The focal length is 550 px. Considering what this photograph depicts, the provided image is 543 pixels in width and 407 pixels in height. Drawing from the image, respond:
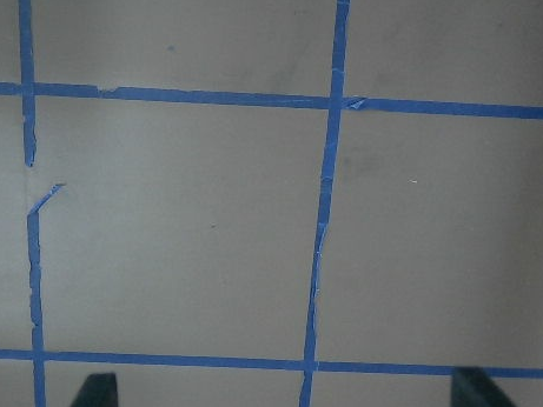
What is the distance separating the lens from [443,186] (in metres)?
0.465

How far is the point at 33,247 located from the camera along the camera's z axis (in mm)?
453

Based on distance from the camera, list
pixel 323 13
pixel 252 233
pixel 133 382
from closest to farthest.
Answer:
pixel 323 13, pixel 252 233, pixel 133 382

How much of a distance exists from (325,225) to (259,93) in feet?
0.408

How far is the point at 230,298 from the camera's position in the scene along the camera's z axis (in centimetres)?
48.0

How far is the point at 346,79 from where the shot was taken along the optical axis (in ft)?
1.419

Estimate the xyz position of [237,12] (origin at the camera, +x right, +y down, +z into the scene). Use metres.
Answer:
(-0.026, -0.146, 0.412)

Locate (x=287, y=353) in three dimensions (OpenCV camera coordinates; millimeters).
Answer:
(15, 136, 500)

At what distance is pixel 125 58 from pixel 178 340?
24.8 cm

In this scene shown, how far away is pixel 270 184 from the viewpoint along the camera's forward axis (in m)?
0.453

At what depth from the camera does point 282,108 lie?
435 millimetres

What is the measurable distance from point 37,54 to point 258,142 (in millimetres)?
185

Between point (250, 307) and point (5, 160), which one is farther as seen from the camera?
point (250, 307)

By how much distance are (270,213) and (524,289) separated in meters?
0.238

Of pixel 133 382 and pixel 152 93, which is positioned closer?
pixel 152 93

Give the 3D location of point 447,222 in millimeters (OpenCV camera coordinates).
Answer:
(149, 16, 474)

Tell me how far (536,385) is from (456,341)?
9.3cm

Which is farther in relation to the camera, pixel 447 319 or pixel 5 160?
pixel 447 319

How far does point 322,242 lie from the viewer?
47.1cm

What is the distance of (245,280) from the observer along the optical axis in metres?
0.476

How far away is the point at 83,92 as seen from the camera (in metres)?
0.419

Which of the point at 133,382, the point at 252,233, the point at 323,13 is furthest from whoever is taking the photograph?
the point at 133,382

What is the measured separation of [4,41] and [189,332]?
28.5 cm
